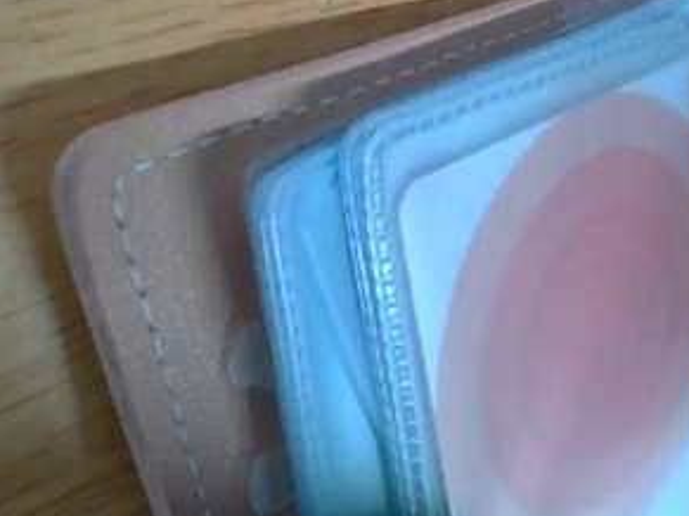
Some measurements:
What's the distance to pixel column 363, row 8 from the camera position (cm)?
8.8 centimetres

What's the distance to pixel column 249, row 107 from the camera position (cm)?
8.1 centimetres

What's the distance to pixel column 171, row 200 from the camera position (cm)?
7.8 centimetres

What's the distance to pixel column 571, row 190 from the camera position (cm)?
9.5 centimetres

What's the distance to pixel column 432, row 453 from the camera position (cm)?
8.8 centimetres

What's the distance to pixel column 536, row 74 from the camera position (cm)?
9.0 centimetres

